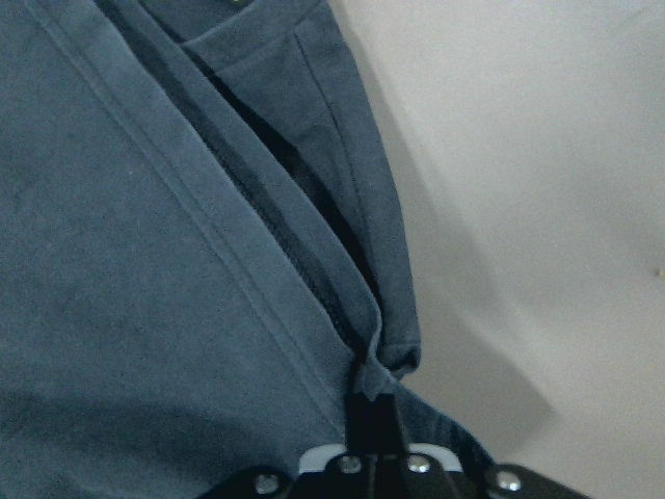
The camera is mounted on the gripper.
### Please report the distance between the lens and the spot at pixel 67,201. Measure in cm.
The spot at pixel 67,201 sits about 18.5 centimetres away.

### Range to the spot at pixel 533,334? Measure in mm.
204 millimetres from the camera.

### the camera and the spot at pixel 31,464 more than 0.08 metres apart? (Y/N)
Y

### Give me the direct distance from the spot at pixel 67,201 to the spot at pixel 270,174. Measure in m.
Estimated: 0.079 metres.

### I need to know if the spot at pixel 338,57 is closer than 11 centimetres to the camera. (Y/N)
N

